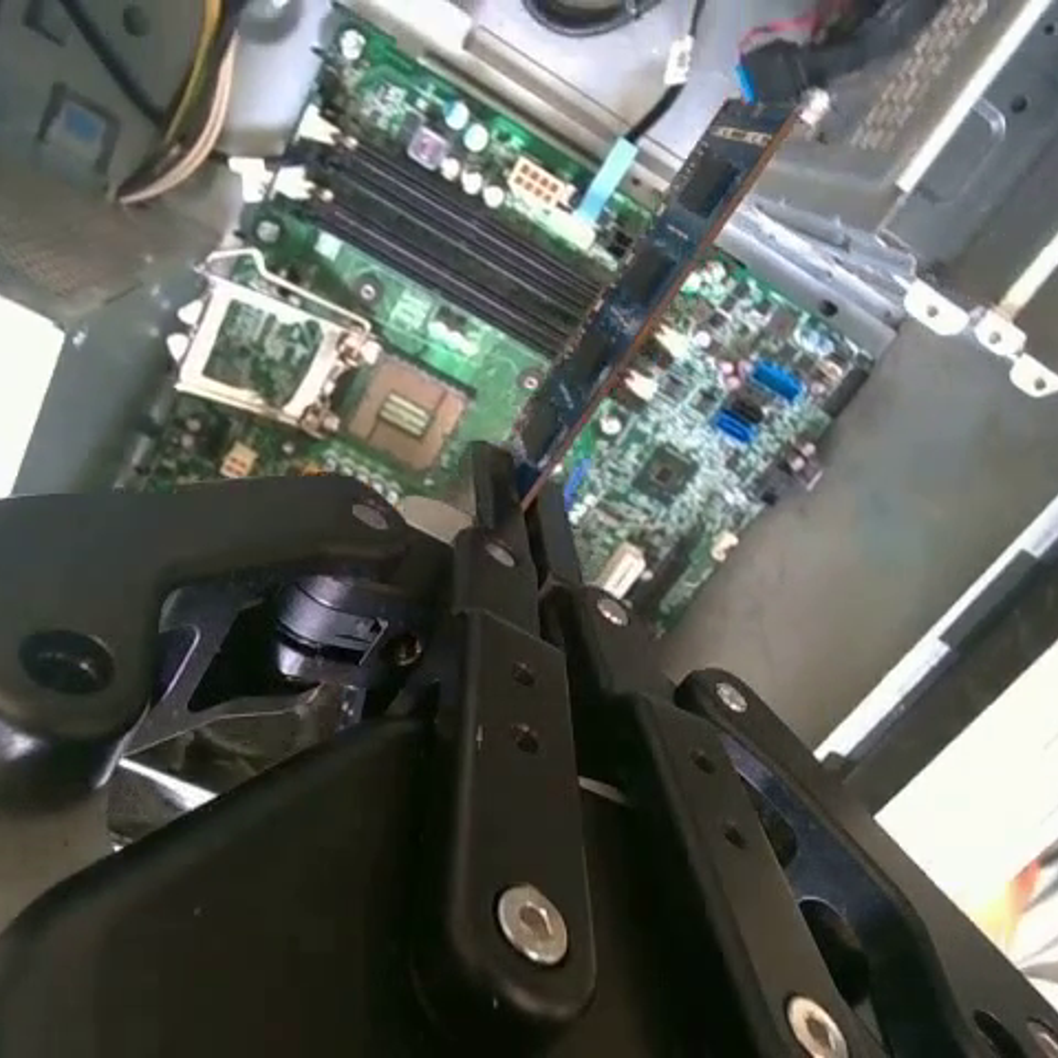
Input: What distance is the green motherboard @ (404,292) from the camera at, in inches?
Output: ~13.5 in
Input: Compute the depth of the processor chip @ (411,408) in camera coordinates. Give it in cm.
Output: ~36.4 cm
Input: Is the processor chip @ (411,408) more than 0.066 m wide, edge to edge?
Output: no
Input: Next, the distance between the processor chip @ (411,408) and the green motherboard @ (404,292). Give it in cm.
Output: ~4.8 cm
